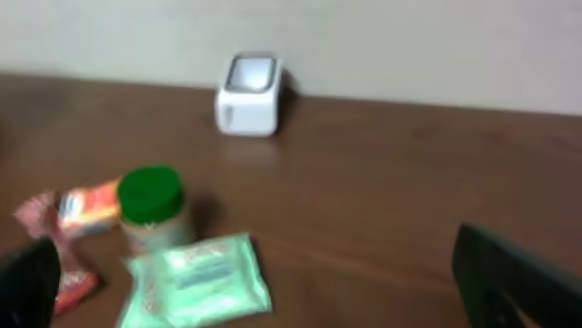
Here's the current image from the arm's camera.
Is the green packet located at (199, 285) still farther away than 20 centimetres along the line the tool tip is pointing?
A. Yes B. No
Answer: B. No
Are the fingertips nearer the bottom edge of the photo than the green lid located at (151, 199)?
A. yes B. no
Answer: A. yes
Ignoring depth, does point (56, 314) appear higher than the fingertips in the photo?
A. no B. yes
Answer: A. no
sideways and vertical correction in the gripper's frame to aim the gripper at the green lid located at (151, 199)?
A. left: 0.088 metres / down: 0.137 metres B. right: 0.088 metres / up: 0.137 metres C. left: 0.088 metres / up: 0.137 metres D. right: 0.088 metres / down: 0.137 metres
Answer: A. left: 0.088 metres / down: 0.137 metres
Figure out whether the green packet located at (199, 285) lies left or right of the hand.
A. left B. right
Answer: A. left
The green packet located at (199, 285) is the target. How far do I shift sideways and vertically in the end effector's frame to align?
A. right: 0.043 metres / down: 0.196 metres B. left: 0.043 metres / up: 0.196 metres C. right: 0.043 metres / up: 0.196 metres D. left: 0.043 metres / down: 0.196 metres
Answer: D. left: 0.043 metres / down: 0.196 metres
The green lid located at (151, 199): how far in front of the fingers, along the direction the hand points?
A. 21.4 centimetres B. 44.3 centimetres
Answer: A. 21.4 centimetres
